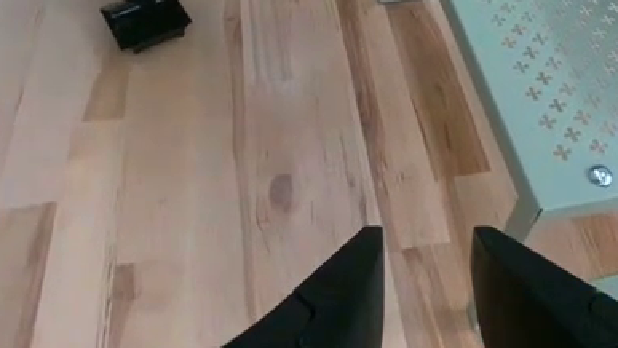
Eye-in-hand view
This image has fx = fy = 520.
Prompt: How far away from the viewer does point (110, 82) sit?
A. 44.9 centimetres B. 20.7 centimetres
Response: A

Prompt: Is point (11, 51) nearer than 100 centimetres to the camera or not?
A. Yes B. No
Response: A

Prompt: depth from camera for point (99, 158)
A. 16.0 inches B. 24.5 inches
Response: A

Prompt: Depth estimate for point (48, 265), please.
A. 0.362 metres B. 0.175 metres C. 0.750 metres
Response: A

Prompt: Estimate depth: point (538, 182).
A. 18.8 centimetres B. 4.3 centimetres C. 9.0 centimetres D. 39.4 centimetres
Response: A

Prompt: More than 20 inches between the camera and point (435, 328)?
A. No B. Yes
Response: A

